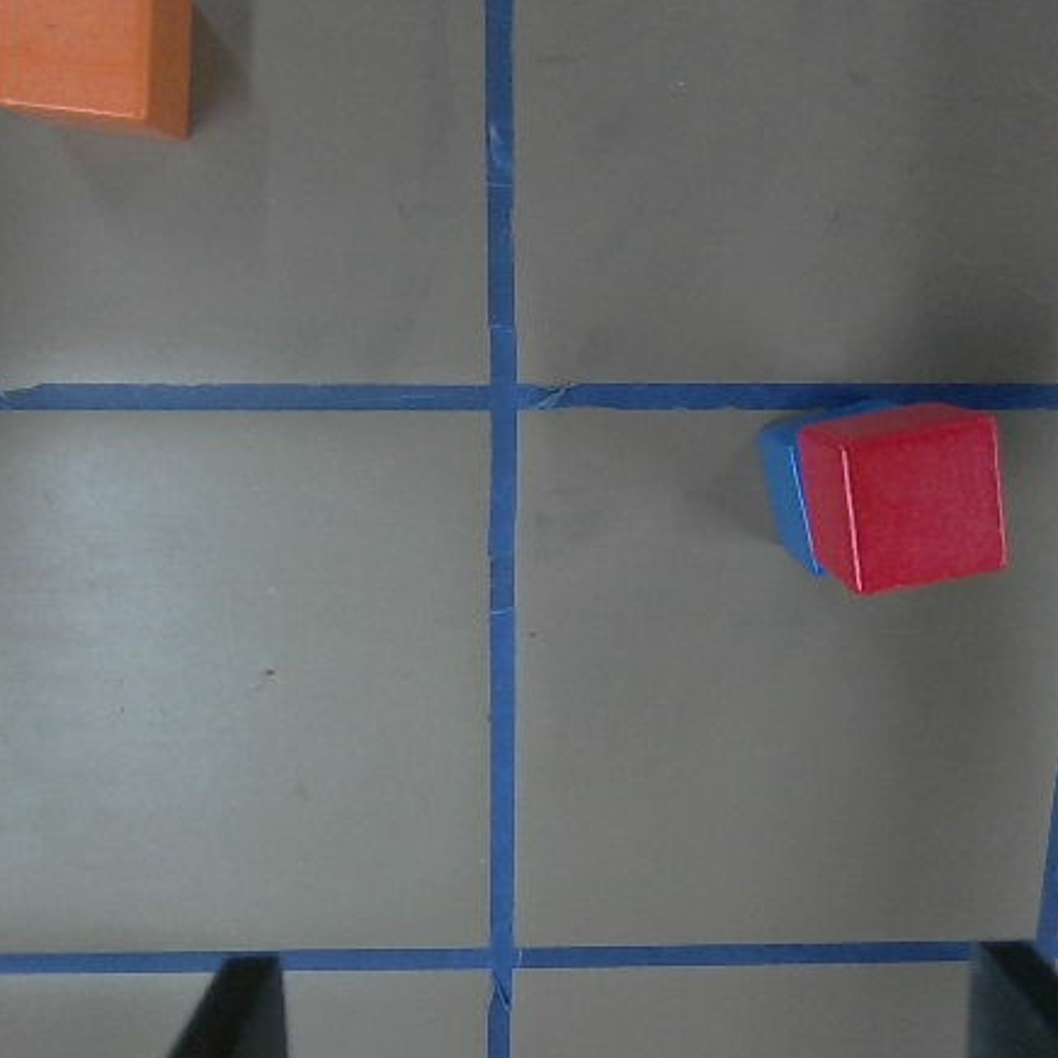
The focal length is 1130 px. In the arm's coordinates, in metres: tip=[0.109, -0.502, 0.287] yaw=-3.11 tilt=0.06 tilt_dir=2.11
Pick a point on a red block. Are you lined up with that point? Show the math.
Red block: at (906, 508)
Spot straight below the gripper: (545, 592)
Gap right in the image ≈ 0.108 m
Gap up in the image ≈ 0.042 m
Image right, in the arm's axes = (cos(yaw), sin(yaw)) = (cos(-3.11), sin(-3.11)) = (-1.000, -0.032)
Image up, in the arm's axes = (-sin(yaw), cos(yaw)) = (0.032, -1.000)
Move = gap right · image right + gap up · image up = 0.108 · (-1.000, -0.032) + 0.042 · (0.032, -1.000) = (-0.107, -0.045) m
Target = tip + move = (0.109, -0.502) + (-0.107, -0.045) = (0.002, -0.547) m
Length of the move = √((-0.107)² + (-0.045)²) = 0.116 m
Lined up (within 0.02 m)? 0.116 ≥ 0.02, so no
